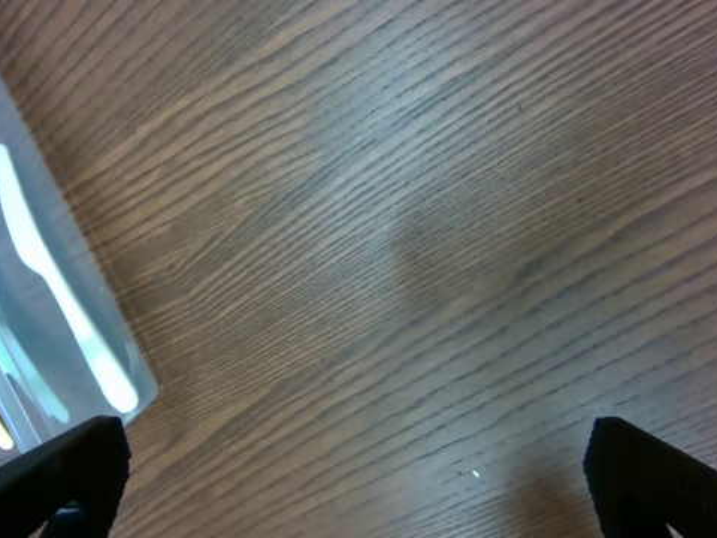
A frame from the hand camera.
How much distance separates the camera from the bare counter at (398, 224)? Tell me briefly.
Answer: The bare counter at (398, 224) lies at roughly 24.8 cm from the camera.
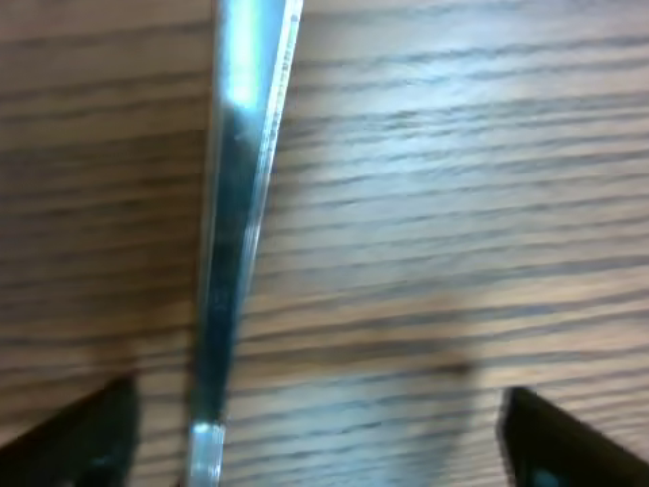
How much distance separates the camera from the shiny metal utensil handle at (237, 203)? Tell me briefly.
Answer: The shiny metal utensil handle at (237, 203) lies at roughly 9.2 cm from the camera.
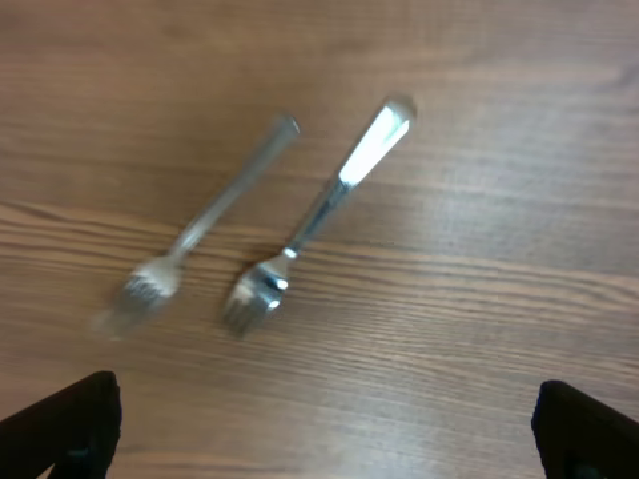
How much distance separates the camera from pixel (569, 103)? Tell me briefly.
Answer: Pixel (569, 103) lies at roughly 24.8 cm from the camera.
